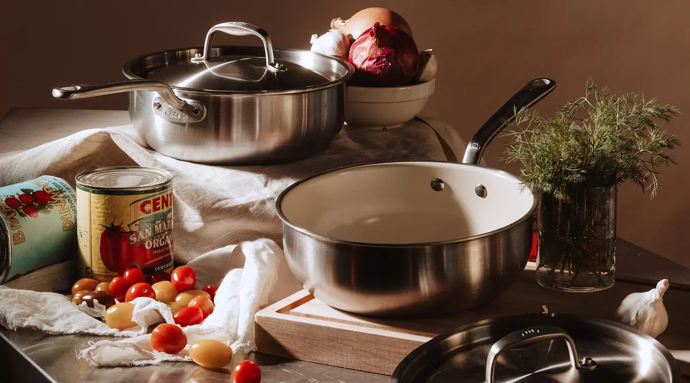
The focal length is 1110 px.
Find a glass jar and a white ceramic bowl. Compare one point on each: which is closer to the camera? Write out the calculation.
Glass jar: at (578, 239), depth ≈ 107.3 cm
White ceramic bowl: at (386, 104), depth ≈ 142.5 cm
Comparison: 107.3 < 142.5
Closer to the camera: glass jar
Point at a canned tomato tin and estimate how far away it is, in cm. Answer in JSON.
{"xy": [124, 220], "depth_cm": 112.7}
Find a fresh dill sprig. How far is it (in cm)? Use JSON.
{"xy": [593, 143], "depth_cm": 105.2}
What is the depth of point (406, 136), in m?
1.44
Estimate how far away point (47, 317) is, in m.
1.09
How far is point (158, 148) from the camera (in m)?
1.30
